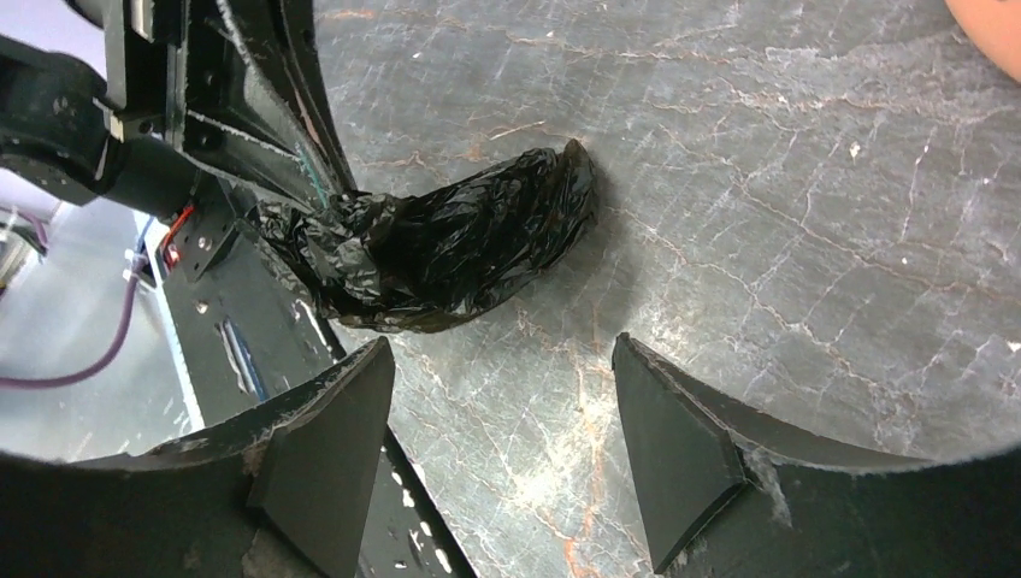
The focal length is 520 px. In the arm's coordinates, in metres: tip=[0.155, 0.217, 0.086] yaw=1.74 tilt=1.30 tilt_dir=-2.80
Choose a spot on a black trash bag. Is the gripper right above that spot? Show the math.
Black trash bag: pixel (402, 264)
Going straight down, the gripper lands at: (606, 389)
Error right in the image ~ -0.051 m
Error up in the image ~ 0.042 m
Image right, in the arm's axes = (cos(yaw), sin(yaw)) = (cos(1.74), sin(1.74)) = (-0.168, 0.986)
Image up, in the arm's axes = (-sin(yaw), cos(yaw)) = (-0.986, -0.168)
Move = error right * image right + error up * image up = -0.051 * (-0.168, 0.986) + 0.042 * (-0.986, -0.168) = (-0.033, -0.057) m
Target = tip + move = (0.155, 0.217) + (-0.033, -0.057) = (0.122, 0.160) m
Length of the move = sqrt((-0.033)**2 + (-0.057)**2) = 0.066 m
Lined up (within 0.02 m)? 0.066 >= 0.02, so no
